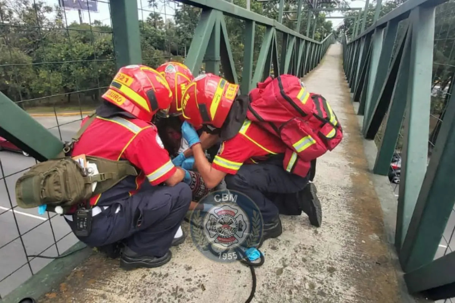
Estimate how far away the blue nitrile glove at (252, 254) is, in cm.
218.4
